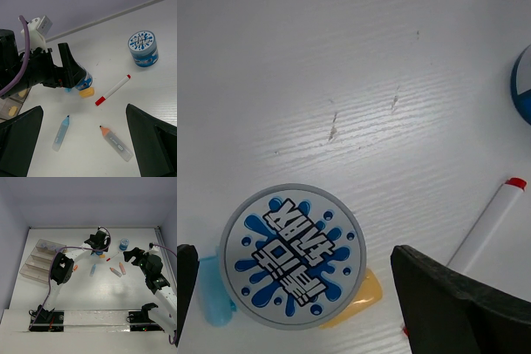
Question: Should the jaws be shifted right to match up with the blue cap @ (215, 292)?
A. Yes B. No
Answer: B.

Question: At what distance from the camera does the round blue-topped tub @ (289, 256) appear?
A. 14.5cm B. 21.7cm
Answer: A.

Question: What forward advance puts the fingertips level with the blue cap @ (215, 292)?
Answer: 0.7cm

